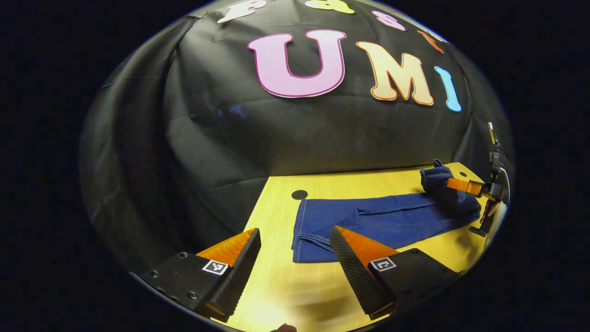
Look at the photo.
### what depth is the cuffs at <313, 239> at
[A] 135 cm
[B] 29 cm
[C] 63 cm
B

### how far the jeans at <382, 219> from the cuffs at <313, 239>
[A] 12 cm
[B] 7 cm
[C] 19 cm
[D] 4 cm
C

### Figure out the depth difference between the jeans at <382, 219> and the closer spot at pixel <260, 277>
[A] 7 cm
[B] 10 cm
[C] 3 cm
[D] 5 cm
B

### Which one is farther, camera-wise: the spot at pixel <215, 127> or the spot at pixel <394, 254>?
[A] the spot at pixel <215, 127>
[B] the spot at pixel <394, 254>
A

### depth check: the spot at pixel <254, 147> beyond the spot at pixel <236, 230>?
[A] No
[B] Yes
A

### Work out how far the spot at pixel <358, 151> is from the camera's viewpoint.
[A] 31 cm
[B] 50 cm
B

### How far off is the spot at pixel <380, 132> from whoever took this picture?
[A] 15 cm
[B] 8 cm
[C] 26 cm
[D] 45 cm
D

